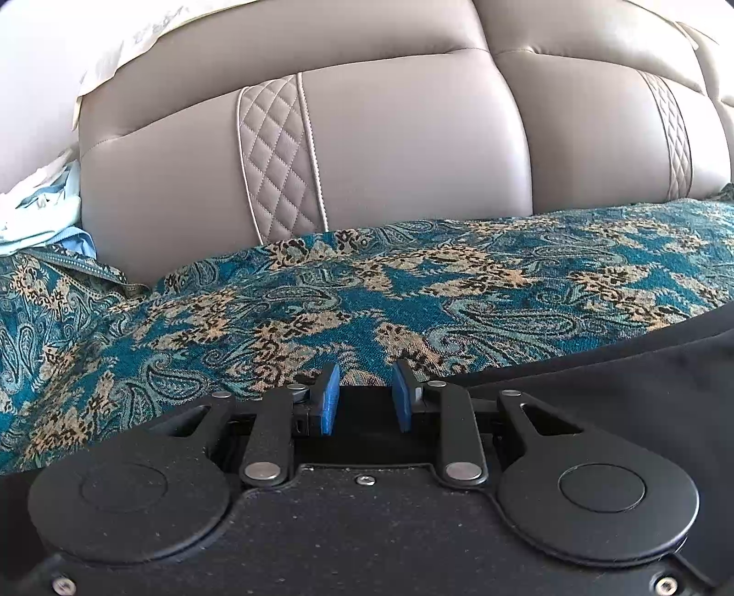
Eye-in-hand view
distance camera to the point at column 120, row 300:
37.8 centimetres
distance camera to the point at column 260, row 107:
35.9 centimetres
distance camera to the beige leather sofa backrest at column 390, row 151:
37.7 centimetres
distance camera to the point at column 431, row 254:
29.6 centimetres
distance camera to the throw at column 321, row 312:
23.9 centimetres
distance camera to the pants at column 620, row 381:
10.4 centimetres
